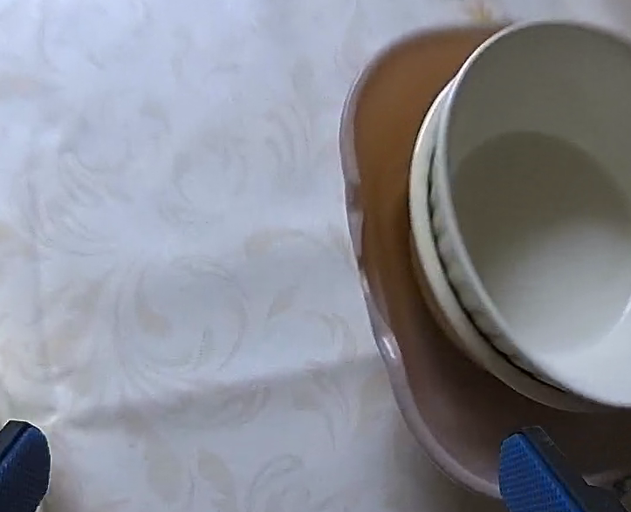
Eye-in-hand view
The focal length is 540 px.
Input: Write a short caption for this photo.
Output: White bowls sit stacked in a brown wavy-edged dish on a pale patterned cloth, seen from above.
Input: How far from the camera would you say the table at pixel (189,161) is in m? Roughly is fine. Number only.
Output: 0.22
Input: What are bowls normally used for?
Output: They are normally used for holding or serving food.
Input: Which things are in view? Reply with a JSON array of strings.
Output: ["white bowls", "brown wavy-edged dish", "pale patterned cloth", "blue and black gripper fingertips"]
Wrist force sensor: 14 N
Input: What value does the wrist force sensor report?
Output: The wrist force sensor reports 14 N.
